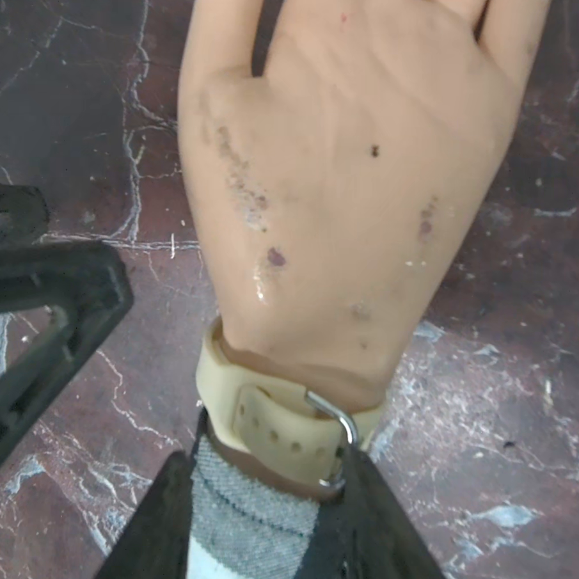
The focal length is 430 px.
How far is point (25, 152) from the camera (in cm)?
18.6
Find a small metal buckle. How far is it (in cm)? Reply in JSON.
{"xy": [315, 400], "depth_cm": 10.8}
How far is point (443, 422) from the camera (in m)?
0.147
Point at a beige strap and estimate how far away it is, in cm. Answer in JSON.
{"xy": [264, 418], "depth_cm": 10.7}
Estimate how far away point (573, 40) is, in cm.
12.0
